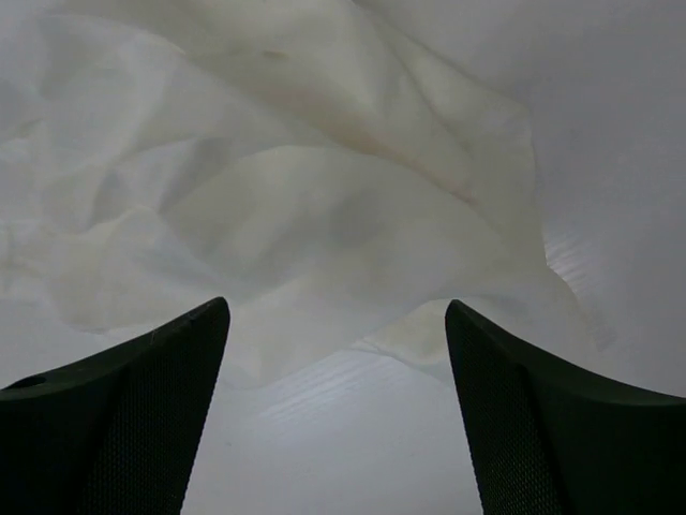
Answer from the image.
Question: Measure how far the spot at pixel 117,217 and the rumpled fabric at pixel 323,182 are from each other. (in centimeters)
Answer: About 14cm, straight-line.

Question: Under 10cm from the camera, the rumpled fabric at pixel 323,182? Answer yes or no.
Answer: no

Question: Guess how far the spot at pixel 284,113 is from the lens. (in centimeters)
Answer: Roughly 27cm from the viewpoint.

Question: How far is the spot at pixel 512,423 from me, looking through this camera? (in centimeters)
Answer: 9cm or so.

